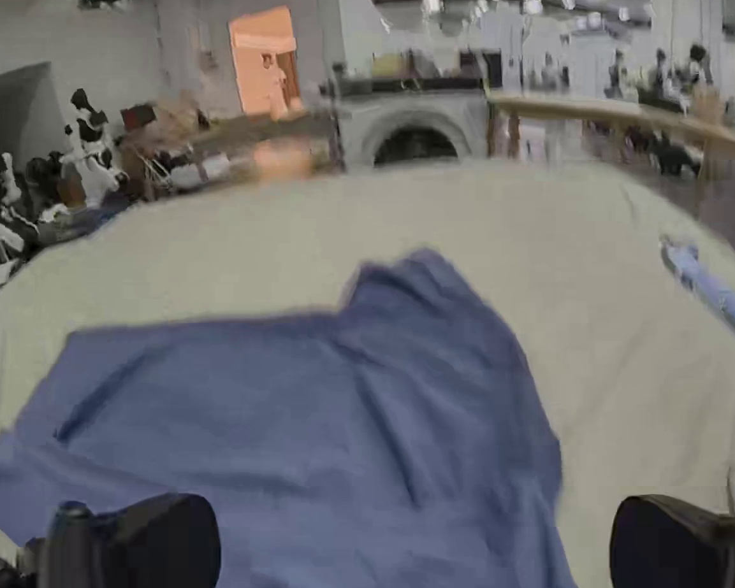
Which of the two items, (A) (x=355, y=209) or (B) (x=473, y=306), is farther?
(A) (x=355, y=209)

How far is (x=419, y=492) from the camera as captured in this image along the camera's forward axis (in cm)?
22.5

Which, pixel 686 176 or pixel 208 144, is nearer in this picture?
pixel 208 144

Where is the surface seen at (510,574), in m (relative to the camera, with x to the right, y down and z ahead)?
(0.083, 0.170, 0.163)

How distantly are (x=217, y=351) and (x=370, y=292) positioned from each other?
7.46 inches

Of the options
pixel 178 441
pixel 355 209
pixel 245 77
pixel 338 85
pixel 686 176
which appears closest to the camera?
pixel 178 441

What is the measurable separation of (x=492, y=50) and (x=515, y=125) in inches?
259.36

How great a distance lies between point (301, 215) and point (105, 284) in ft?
1.457

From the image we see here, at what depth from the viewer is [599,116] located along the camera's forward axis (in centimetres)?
113.5

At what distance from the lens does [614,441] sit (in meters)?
0.235

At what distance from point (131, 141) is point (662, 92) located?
279.66 inches

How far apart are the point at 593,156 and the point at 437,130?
11.180 ft

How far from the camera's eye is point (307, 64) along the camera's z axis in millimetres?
5351

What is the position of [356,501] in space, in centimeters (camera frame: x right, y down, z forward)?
(-1.1, 14.4, 22.6)

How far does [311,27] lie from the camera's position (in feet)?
16.272

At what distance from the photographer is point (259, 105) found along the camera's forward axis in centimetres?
587.4

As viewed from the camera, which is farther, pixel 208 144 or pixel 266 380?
pixel 208 144

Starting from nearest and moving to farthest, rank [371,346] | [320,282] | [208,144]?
[371,346] < [320,282] < [208,144]

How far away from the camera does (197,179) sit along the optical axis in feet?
11.812

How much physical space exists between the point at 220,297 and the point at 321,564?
40.6 centimetres

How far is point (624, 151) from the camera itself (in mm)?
3749

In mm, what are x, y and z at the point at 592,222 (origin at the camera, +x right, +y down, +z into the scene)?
(417, -144, 586)

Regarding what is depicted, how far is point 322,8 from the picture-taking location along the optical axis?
15.681 feet
